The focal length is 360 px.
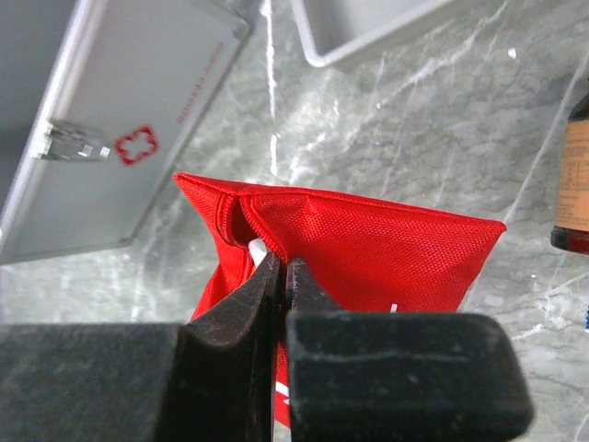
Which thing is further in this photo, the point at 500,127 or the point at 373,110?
the point at 373,110

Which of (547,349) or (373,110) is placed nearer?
(547,349)

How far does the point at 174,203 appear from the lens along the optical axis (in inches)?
13.40

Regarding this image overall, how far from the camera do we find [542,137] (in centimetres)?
19.6

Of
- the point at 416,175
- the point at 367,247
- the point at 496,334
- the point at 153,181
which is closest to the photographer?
the point at 496,334

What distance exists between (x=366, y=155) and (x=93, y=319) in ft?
1.230

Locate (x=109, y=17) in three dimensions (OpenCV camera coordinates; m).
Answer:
(-0.110, -0.114, 0.204)

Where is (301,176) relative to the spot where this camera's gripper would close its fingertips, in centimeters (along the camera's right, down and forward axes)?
(0.3, -4.8, 12.2)

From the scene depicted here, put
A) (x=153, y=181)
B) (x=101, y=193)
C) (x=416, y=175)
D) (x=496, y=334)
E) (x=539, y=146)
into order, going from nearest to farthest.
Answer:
(x=496, y=334) < (x=539, y=146) < (x=416, y=175) < (x=101, y=193) < (x=153, y=181)

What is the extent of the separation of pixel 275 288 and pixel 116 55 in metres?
0.199

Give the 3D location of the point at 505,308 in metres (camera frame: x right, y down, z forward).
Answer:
(0.120, 0.052, 0.210)

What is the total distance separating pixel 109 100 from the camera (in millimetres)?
242

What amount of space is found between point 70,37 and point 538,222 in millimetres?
281

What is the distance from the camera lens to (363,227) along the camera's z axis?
14.4 centimetres

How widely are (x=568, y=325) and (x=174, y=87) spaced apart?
0.980ft

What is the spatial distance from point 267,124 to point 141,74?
95 millimetres

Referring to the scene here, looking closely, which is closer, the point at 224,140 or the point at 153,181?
the point at 224,140

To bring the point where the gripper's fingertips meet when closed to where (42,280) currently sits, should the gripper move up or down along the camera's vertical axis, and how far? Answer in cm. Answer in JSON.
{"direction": "down", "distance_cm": 6.5}

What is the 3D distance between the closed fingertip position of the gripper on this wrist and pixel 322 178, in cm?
12.4

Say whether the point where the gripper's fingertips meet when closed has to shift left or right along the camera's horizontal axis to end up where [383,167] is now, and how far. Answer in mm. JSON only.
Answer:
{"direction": "right", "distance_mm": 57}

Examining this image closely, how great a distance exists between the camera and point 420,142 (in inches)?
8.97

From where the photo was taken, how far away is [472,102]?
212 mm

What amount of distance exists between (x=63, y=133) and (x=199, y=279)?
0.160 meters

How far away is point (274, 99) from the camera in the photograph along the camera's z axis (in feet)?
0.915

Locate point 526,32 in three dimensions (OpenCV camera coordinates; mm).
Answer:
(124, -102, 196)

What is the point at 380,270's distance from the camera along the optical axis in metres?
0.151

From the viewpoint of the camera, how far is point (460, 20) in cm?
21.2
